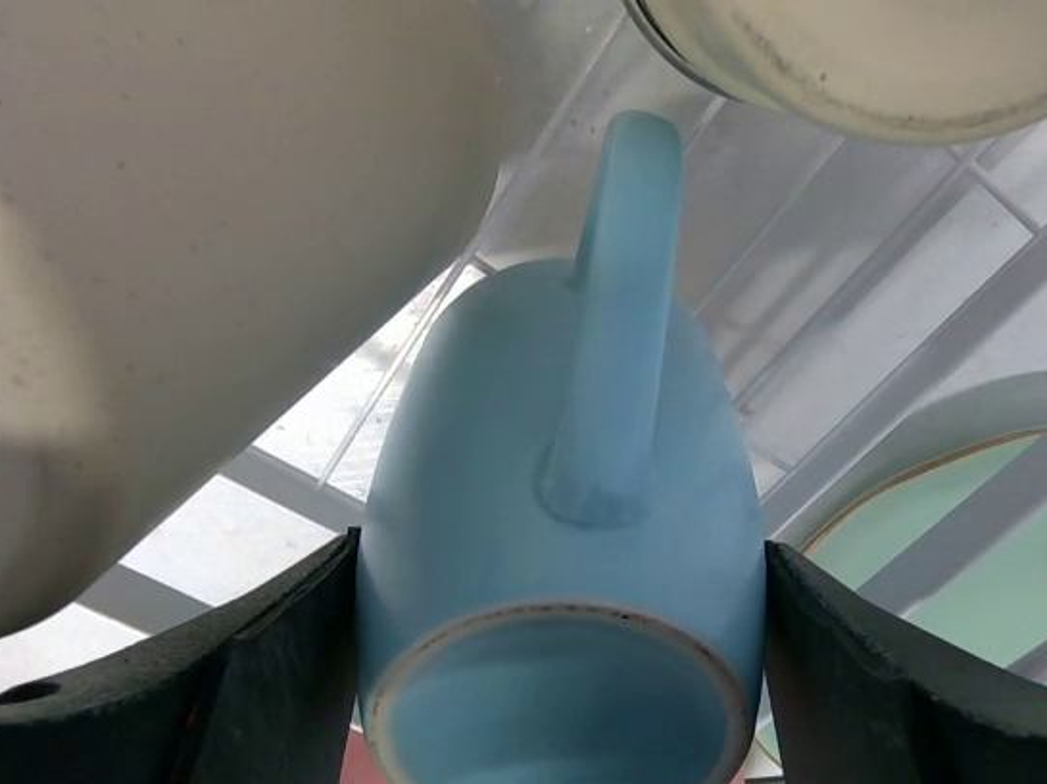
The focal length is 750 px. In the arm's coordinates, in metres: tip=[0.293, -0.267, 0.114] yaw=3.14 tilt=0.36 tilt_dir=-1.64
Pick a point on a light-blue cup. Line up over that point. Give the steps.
Light-blue cup: pixel (560, 565)
Going straight down, the gripper lands at: (568, 555)
Gap right in the image ≈ 0.001 m
Gap up in the image ≈ 0.028 m
Image right, in the arm's axes = (cos(yaw), sin(yaw)) = (cos(3.14), sin(3.14)) = (-1.000, 0.002)
Image up, in the arm's axes = (-sin(yaw), cos(yaw)) = (-0.002, -1.000)
Move = gap right × image right + gap up × image up = 0.001 × (-1.000, 0.002) + 0.028 × (-0.002, -1.000) = (-0.001, -0.028) m
Target = tip + move = (0.293, -0.267) + (-0.001, -0.028) = (0.292, -0.295) m
Length of the move = √((-0.001)² + (-0.028)²) = 0.028 m
Lined up before moving (within 0.02 m)? 0.028 ≥ 0.02, so no
